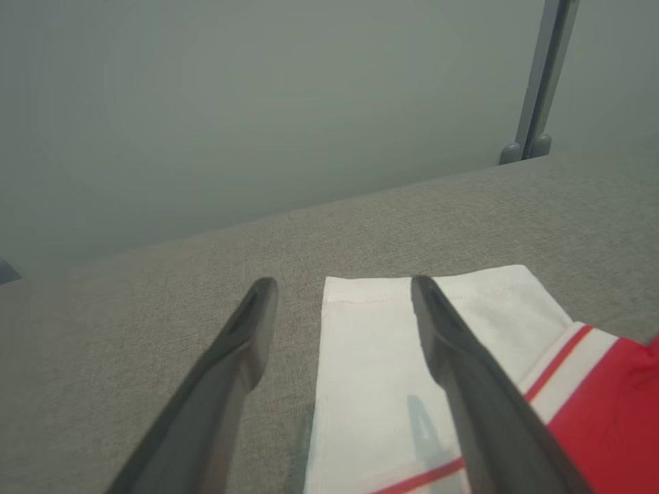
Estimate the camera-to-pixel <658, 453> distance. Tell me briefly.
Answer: The depth is 12.1 centimetres.
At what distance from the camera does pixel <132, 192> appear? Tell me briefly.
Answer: Roughly 43.3 centimetres.
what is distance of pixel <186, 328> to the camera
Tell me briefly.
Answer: That's 20.3 centimetres.
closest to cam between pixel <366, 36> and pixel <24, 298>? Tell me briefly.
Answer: Pixel <24, 298> is closer.
